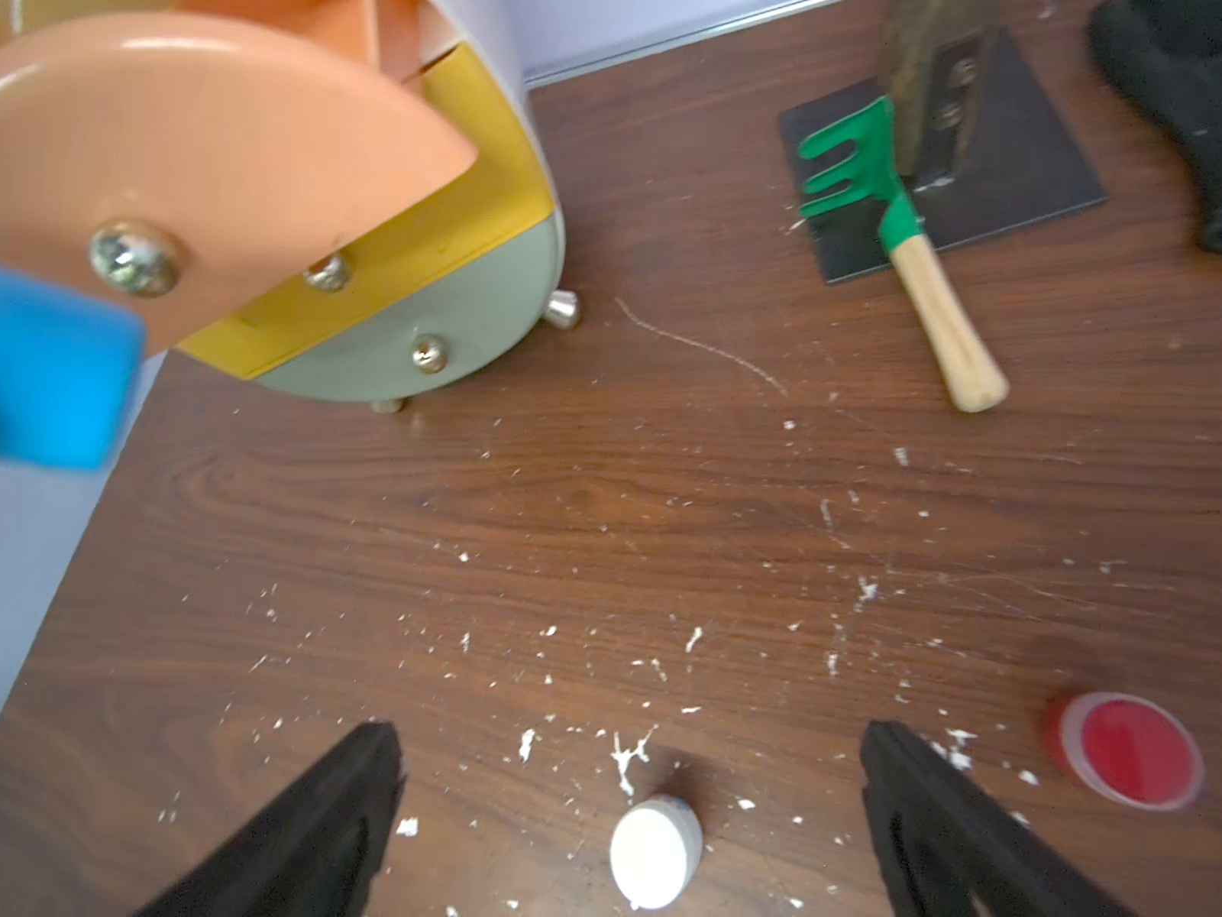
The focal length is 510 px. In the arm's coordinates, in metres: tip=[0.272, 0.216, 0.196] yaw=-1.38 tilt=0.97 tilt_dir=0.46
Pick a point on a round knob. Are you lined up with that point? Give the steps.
Round knob: pixel (134, 253)
Going straight down, the gripper lands at: (743, 739)
Error right in the picture ~ -0.145 m
Error up in the picture ~ 0.129 m
Picture right, in the arm's axes = (cos(yaw), sin(yaw)) = (cos(-1.38), sin(-1.38)) = (0.190, -0.982)
Picture up, in the arm's axes = (-sin(yaw), cos(yaw)) = (0.982, 0.190)
Move = error right * picture right + error up * picture up = -0.145 * (0.190, -0.982) + 0.129 * (0.982, 0.190) = (0.099, 0.167) m
New position = tip + move = (0.272, 0.216) + (0.099, 0.167) = (0.371, 0.383) m
Distance to move = sqrt(0.099**2 + 0.167**2) = 0.194 m
Lined up (within 0.02 m)? 0.194 >= 0.02, so no
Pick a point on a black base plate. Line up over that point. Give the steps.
Black base plate: pixel (1024, 179)
Going straight down, the gripper lands at: (743, 739)
Error right in the picture ~ 0.188 m
Error up in the picture ~ 0.268 m
Picture right, in the arm's axes = (cos(yaw), sin(yaw)) = (cos(-1.38), sin(-1.38)) = (0.190, -0.982)
Picture up, in the arm's axes = (-sin(yaw), cos(yaw)) = (0.982, 0.190)
Move = error right * picture right + error up * picture up = 0.188 * (0.190, -0.982) + 0.268 * (0.982, 0.190) = (0.299, -0.134) m
New position = tip + move = (0.272, 0.216) + (0.299, -0.134) = (0.571, 0.082) m
Distance to move = sqrt(0.299**2 + (-0.134)**2) = 0.328 m
Lined up before the move (within 0.02 m)? 0.328 >= 0.02, so no
